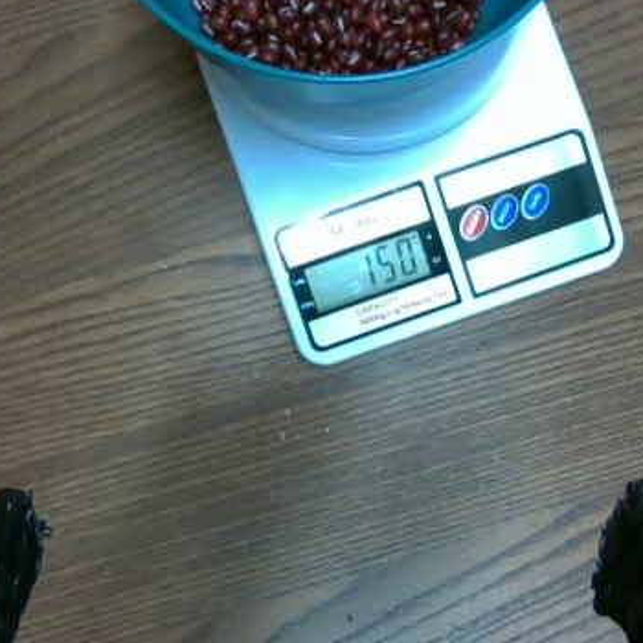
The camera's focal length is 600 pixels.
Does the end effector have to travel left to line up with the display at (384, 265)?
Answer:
No
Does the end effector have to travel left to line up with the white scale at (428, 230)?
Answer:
No
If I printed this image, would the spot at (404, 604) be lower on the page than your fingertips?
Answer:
Yes
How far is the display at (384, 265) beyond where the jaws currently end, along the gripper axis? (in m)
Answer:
Roughly 0.17 metres
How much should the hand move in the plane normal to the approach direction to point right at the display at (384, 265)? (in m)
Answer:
Right: 0.02 metres, then down: 0.02 metres
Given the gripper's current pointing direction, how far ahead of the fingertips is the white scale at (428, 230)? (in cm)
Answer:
Roughly 18 centimetres
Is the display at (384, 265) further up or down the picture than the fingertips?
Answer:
Up
